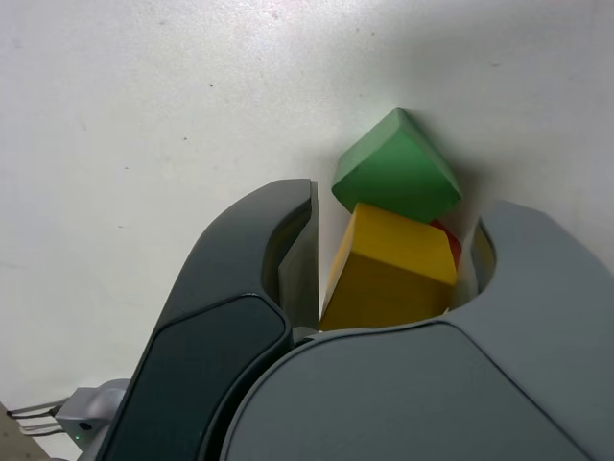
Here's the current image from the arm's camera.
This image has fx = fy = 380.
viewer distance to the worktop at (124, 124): 202 millimetres.
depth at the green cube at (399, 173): 148 millimetres.
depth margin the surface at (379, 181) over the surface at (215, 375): 88 millimetres.
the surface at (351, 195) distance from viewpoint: 157 millimetres.
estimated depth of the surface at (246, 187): 208 millimetres.
